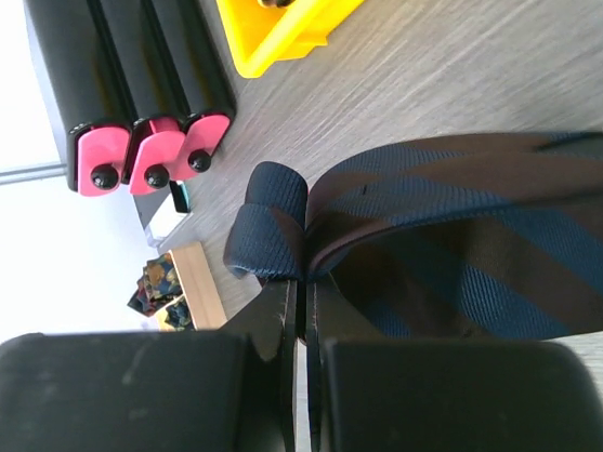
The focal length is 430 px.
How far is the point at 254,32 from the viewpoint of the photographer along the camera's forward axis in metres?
0.353

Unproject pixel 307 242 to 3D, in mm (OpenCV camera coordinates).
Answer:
(2, 5, 131)

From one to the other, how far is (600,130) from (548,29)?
5.8 centimetres

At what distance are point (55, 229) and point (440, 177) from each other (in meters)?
1.007

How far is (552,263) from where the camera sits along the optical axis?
0.201 metres

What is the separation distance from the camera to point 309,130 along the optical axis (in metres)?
0.398

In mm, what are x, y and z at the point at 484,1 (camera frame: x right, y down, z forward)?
(103, -127, 231)

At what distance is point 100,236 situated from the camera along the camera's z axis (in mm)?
992

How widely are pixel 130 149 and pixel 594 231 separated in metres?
0.453

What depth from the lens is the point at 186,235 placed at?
79.2 centimetres

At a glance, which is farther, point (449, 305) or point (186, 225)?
point (186, 225)

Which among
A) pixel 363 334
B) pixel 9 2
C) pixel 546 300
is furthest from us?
pixel 9 2

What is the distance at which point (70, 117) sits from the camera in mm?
422

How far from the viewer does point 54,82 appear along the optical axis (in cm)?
43.1

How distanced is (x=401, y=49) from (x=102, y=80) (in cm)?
31.5

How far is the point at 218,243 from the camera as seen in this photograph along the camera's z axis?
66.9 cm

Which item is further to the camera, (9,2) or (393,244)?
(9,2)

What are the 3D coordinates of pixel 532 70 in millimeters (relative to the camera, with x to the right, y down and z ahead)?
(124, -83, 220)

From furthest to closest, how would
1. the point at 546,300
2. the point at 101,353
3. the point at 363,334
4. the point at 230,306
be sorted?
the point at 230,306, the point at 546,300, the point at 363,334, the point at 101,353

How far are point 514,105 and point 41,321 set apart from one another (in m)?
0.981

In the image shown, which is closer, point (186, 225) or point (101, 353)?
point (101, 353)

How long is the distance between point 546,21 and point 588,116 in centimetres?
5.3

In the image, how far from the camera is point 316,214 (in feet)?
0.462
